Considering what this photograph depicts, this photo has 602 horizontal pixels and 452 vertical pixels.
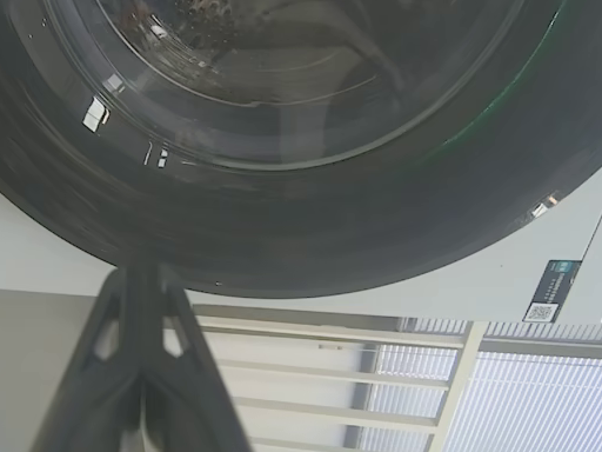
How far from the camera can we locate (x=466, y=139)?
1.176ft

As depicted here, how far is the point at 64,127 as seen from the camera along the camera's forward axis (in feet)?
1.132

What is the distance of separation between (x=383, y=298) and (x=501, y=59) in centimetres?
20.6

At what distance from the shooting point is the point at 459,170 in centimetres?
36.7

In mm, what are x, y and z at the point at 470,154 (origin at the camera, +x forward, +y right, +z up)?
(362, 94, 42)

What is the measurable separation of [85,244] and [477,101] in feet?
0.847

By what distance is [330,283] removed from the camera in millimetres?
408

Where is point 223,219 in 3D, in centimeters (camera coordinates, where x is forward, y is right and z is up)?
(38.0, -5.0, 0.4)

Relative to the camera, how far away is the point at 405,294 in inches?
18.84

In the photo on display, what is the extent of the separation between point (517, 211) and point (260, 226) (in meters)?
0.148

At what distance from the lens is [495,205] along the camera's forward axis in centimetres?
37.1

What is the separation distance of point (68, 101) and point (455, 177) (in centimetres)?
24.1

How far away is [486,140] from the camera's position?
0.357 metres

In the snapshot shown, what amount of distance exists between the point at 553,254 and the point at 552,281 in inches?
1.04

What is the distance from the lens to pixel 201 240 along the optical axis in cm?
38.4

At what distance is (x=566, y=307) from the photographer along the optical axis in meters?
0.491

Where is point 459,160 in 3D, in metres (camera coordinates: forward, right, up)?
(0.365, 0.089, 0.039)
